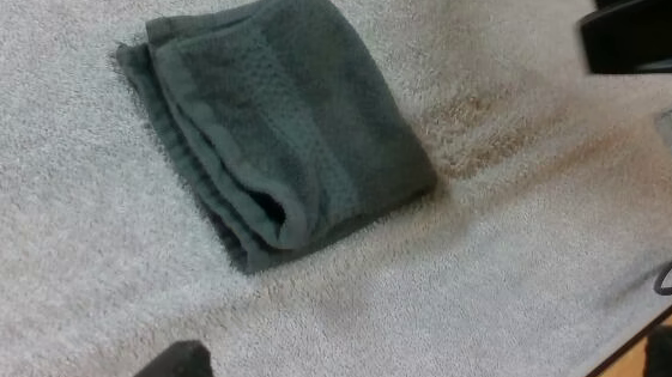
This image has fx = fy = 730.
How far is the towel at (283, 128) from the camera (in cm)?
44.8
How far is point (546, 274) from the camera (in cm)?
49.1
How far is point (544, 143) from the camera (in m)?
0.536
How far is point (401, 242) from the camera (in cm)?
44.8
